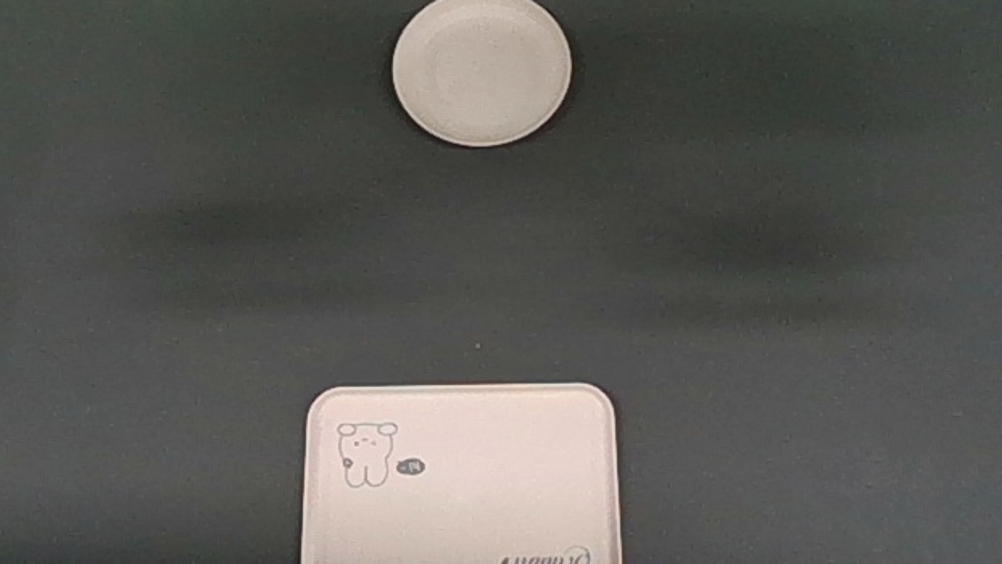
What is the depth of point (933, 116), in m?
1.138
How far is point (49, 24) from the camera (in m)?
1.229
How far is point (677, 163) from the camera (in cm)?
113.4
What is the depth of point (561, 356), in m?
1.068
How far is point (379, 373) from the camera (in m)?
1.071
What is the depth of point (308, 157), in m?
1.160
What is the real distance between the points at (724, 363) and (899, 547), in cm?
23.1
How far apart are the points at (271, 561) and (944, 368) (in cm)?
68.7
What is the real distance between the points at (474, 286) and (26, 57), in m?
0.591
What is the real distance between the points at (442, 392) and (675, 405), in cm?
23.3
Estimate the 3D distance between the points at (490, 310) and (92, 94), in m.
0.520
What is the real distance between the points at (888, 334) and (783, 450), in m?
0.162
